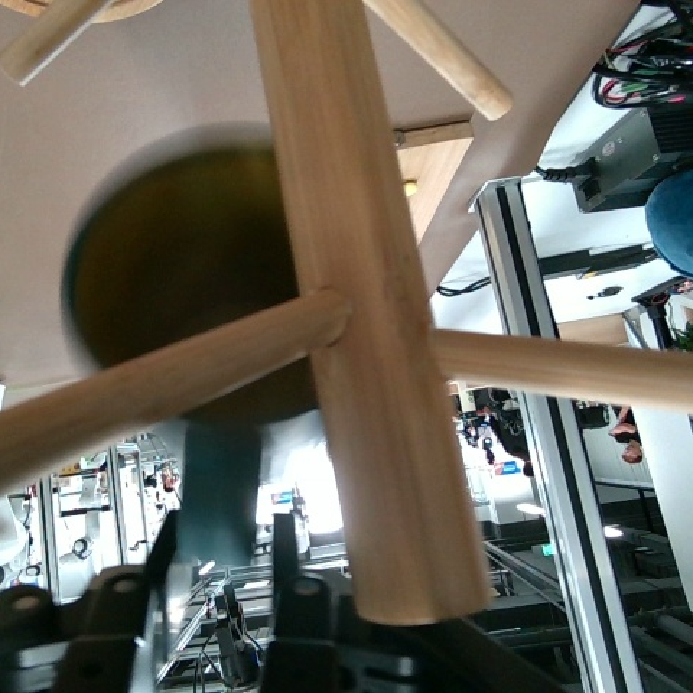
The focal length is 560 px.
[request] I'm wondering whether the handle is less wide than 3 cm. True or false?
[reply] true
[request] From where this photo was taken, how far away is the peg?
[reply] 7.5 cm
[request] Estimate the distance from the camera to the handle.
[reply] 13.0 cm
